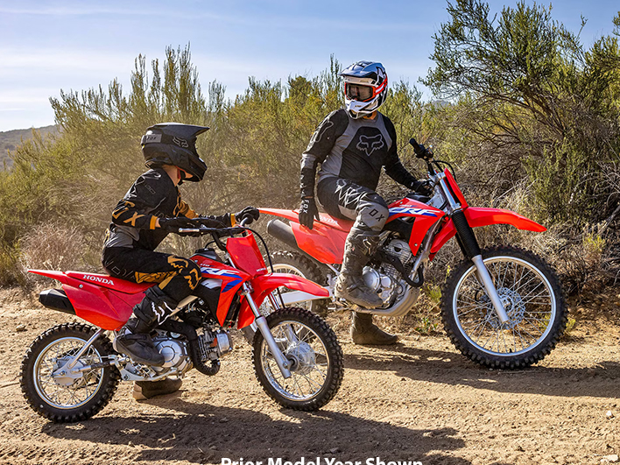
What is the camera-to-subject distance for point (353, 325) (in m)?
6.22

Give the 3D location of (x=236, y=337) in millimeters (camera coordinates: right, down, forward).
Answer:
(-789, 1135, 6786)

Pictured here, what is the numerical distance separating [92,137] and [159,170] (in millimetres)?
6902

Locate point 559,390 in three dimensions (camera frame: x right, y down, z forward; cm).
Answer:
(181, 114, 452)

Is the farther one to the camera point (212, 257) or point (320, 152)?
point (320, 152)

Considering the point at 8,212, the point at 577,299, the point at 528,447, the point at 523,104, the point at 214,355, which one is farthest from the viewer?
the point at 8,212

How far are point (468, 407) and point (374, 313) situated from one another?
1.31 metres

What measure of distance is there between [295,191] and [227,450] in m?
6.45

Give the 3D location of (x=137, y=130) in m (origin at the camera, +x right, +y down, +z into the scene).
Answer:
(-2.87, -1.70, 10.38)

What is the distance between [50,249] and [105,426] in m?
6.54

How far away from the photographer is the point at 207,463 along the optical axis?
359 cm

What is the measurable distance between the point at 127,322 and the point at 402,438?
6.40 ft

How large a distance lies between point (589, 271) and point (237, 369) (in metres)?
4.07

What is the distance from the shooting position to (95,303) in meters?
4.37

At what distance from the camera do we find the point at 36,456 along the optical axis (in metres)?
3.85

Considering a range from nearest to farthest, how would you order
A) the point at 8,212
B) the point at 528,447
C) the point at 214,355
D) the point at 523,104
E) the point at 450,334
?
the point at 528,447, the point at 214,355, the point at 450,334, the point at 523,104, the point at 8,212

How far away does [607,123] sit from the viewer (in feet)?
25.2

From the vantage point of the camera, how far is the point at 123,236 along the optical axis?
4301 mm

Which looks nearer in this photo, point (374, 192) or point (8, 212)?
point (374, 192)

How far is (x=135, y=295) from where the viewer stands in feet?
14.3

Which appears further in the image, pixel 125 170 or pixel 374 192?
pixel 125 170

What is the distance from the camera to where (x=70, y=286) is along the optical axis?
4.44m

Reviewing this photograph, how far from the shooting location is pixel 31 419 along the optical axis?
447 cm
